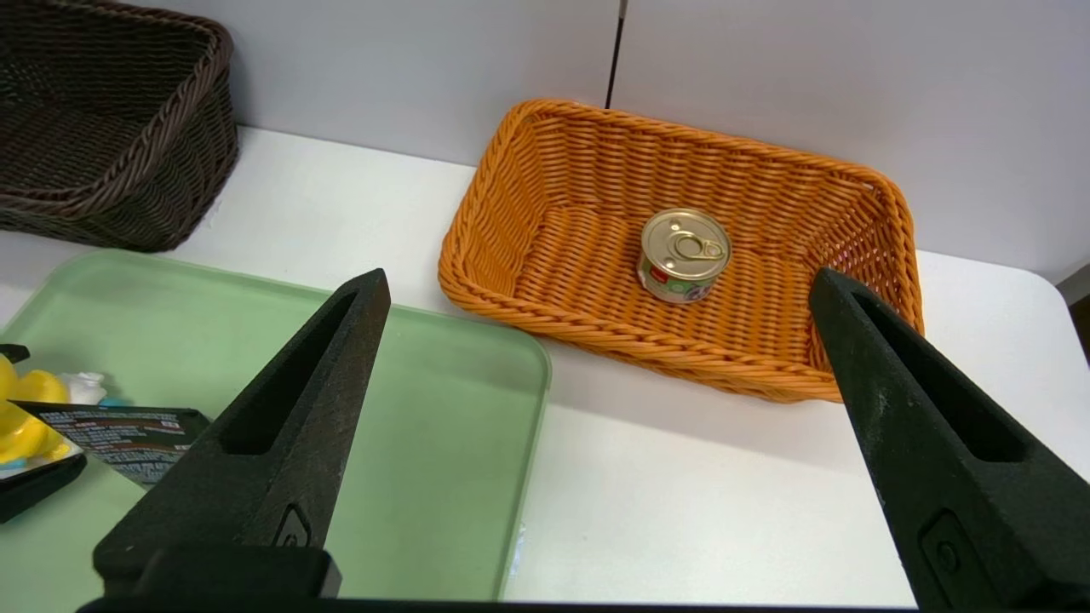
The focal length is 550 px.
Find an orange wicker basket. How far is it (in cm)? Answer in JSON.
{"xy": [588, 167], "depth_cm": 45.0}
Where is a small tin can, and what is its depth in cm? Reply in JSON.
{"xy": [686, 241], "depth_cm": 41.3}
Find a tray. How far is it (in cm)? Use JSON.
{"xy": [160, 322], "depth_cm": 40.3}
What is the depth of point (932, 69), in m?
0.358
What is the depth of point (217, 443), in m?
0.073
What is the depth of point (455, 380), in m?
0.390
